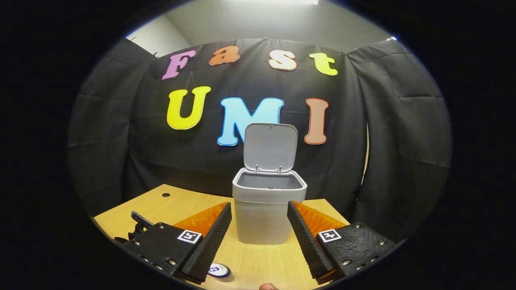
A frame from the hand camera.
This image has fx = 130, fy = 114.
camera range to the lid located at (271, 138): 450 mm.
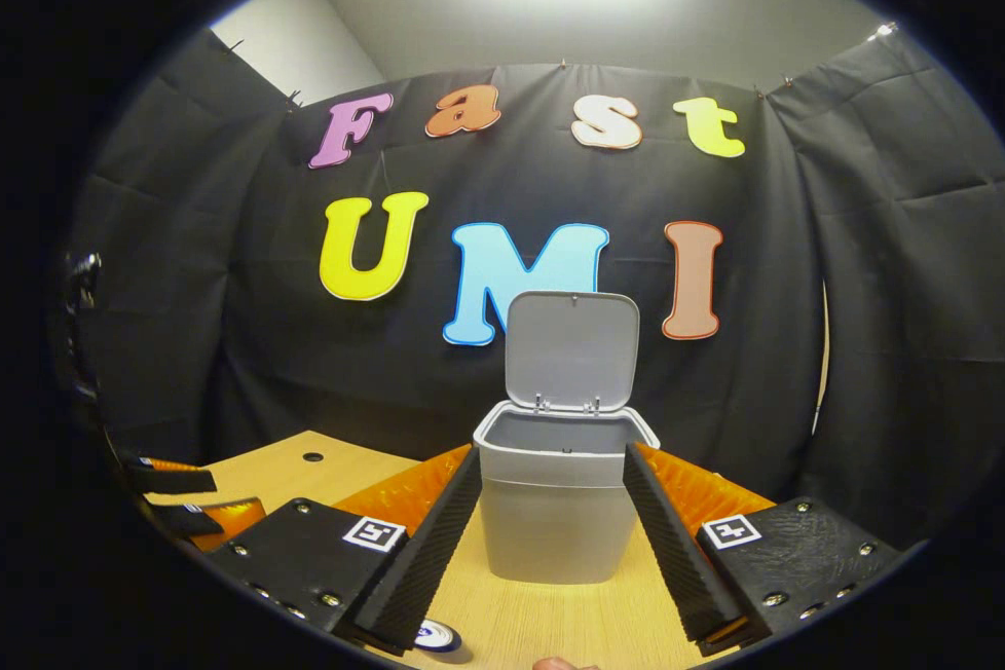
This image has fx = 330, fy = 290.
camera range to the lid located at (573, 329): 462 mm.
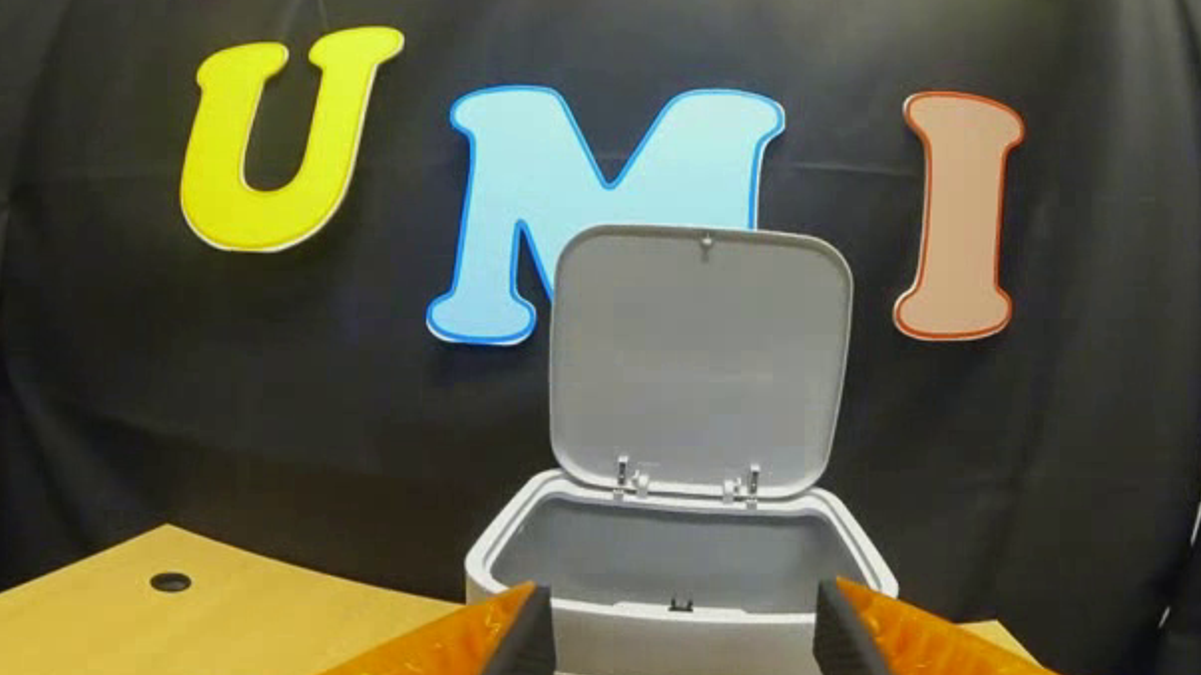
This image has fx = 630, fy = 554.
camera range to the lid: 398 mm.
